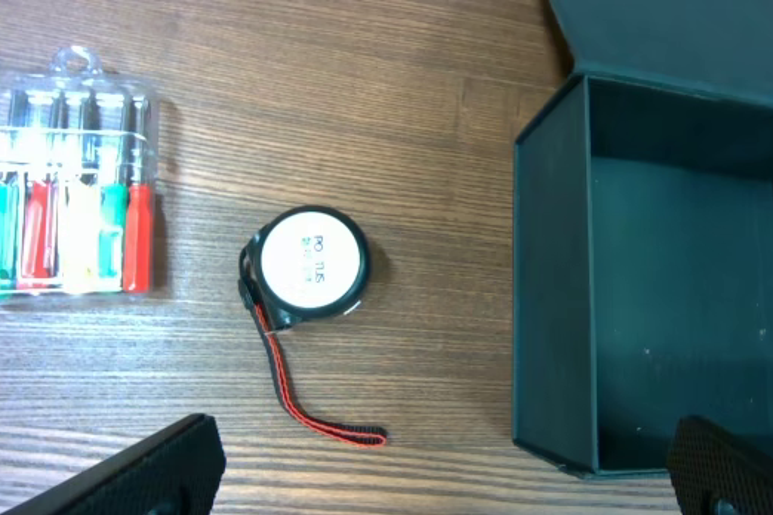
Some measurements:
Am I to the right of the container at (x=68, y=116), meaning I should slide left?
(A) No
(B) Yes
B
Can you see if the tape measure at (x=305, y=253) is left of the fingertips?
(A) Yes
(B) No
A
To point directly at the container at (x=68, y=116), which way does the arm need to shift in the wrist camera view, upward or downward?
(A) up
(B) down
A
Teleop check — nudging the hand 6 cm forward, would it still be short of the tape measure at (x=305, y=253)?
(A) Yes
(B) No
A
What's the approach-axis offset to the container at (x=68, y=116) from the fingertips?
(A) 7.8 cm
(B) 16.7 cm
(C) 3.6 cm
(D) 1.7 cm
B
